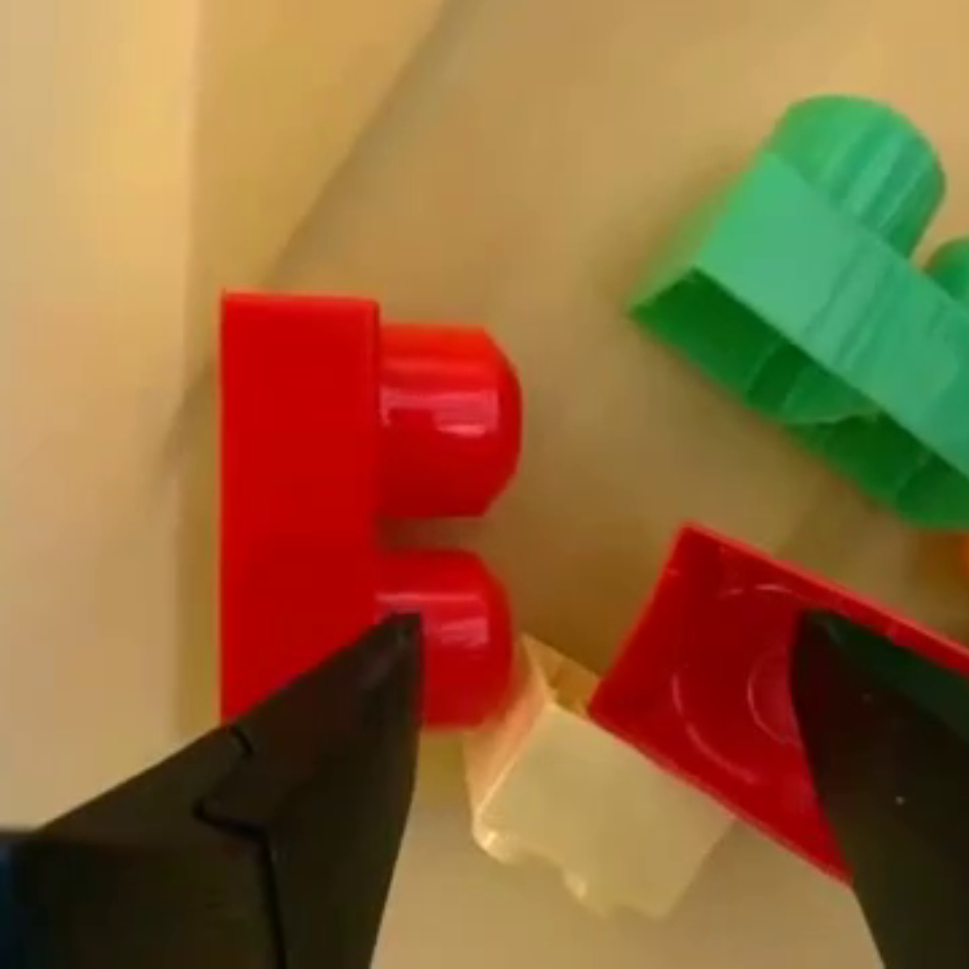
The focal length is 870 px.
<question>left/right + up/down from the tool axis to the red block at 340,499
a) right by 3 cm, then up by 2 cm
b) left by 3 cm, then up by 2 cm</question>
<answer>b</answer>
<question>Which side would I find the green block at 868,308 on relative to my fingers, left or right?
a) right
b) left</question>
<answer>a</answer>
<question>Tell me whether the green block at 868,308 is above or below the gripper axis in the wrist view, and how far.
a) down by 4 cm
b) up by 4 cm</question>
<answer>b</answer>
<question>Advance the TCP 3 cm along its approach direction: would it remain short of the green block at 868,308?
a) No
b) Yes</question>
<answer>a</answer>
